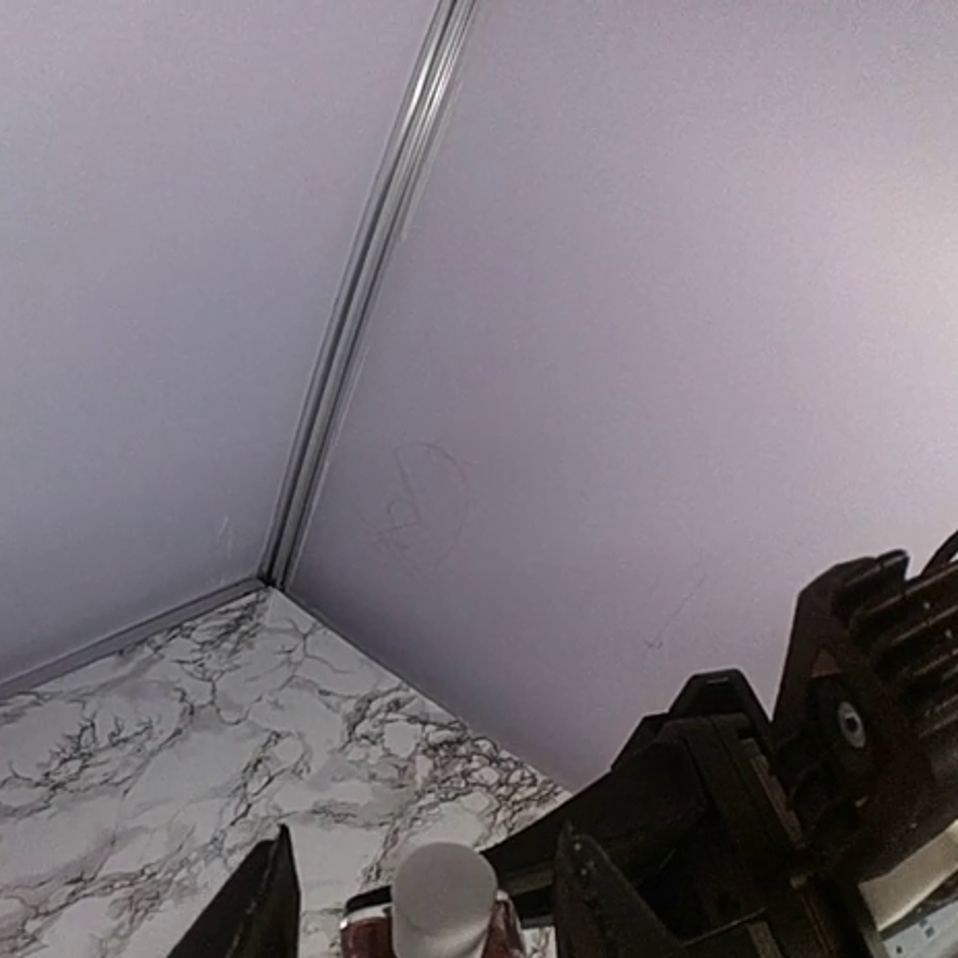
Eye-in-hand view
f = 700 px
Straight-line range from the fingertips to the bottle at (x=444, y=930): 0.4 inches.
